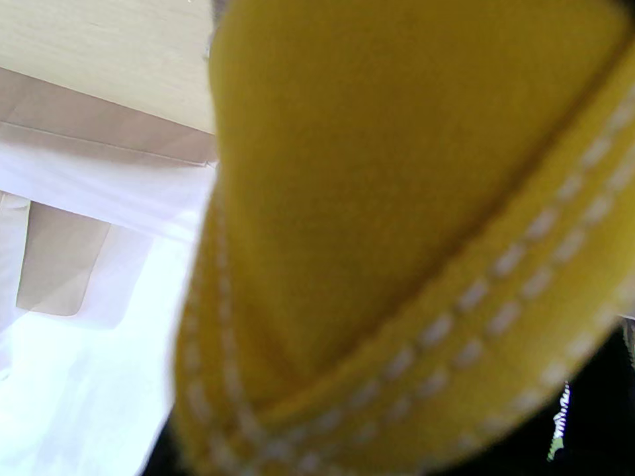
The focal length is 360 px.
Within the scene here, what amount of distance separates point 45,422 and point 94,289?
181 millimetres

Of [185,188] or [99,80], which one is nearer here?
[99,80]

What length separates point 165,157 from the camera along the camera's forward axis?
511 millimetres

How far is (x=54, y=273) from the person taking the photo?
0.504 meters

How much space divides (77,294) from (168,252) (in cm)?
12.4

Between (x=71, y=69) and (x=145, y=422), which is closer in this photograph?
(x=71, y=69)

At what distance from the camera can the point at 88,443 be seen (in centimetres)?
49.9

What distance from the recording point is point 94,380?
1.650 ft

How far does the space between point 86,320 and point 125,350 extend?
0.063 m

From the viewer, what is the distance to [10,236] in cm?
49.6

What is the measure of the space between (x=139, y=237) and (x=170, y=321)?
0.396 ft

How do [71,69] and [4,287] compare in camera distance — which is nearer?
[71,69]

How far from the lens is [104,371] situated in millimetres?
503

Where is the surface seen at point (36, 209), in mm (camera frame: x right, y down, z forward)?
(-358, -36, 502)

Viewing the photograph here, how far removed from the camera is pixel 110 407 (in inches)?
19.75

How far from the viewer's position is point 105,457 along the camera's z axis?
498mm

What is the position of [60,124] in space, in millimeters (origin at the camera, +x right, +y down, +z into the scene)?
(-323, -143, 494)

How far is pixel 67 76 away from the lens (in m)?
0.391

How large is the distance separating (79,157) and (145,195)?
3.56 inches

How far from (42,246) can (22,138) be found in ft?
0.450

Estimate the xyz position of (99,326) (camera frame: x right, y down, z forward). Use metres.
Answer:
(-0.284, 0.118, 0.505)
